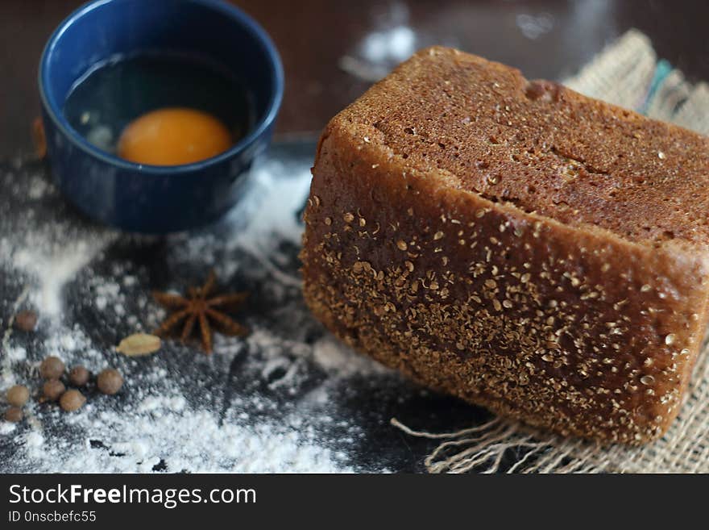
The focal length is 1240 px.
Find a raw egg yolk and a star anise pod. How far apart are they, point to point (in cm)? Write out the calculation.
Raw egg yolk: pixel (173, 137), depth ≈ 40.0 cm
Star anise pod: pixel (201, 312), depth ≈ 38.9 cm
Gap in the image plane ≈ 5.7 cm
Depth gap = 40.0 − 38.9 = 1.1 cm
Distance = √(gap in the image plane² + depth gap²) = √(5.7² + 1.1²) = 5.8 cm
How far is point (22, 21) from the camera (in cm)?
46.2
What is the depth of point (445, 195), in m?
0.33
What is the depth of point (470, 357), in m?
0.36
